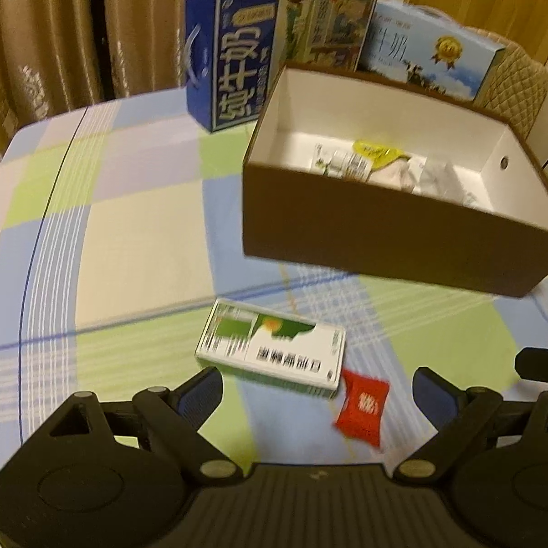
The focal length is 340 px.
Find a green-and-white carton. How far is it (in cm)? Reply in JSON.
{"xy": [262, 344], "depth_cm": 26.4}
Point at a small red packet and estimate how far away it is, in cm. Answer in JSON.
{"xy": [363, 408], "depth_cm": 25.1}
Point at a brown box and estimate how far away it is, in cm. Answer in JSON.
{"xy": [304, 217], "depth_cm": 28.6}
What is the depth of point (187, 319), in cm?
29.4
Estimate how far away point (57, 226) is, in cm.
31.6
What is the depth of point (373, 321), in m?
0.33
